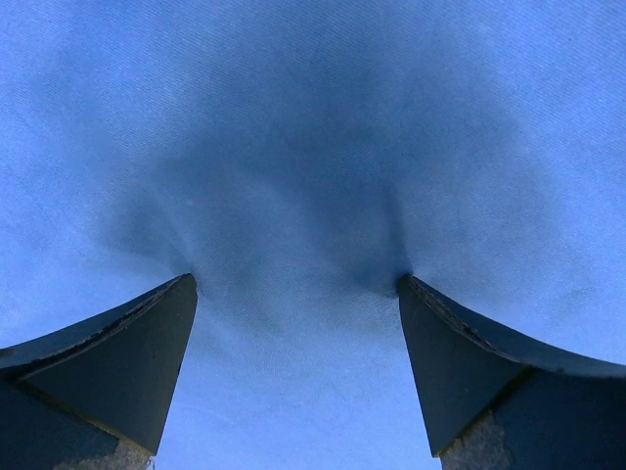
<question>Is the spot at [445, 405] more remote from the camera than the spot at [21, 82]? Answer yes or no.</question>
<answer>no</answer>
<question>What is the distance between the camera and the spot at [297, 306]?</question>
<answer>16 centimetres</answer>
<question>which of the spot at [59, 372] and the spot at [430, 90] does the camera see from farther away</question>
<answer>the spot at [430, 90]</answer>
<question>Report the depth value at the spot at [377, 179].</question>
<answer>13 centimetres</answer>
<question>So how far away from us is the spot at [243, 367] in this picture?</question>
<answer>18 centimetres</answer>
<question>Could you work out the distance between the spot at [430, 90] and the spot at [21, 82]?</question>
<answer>13 centimetres</answer>
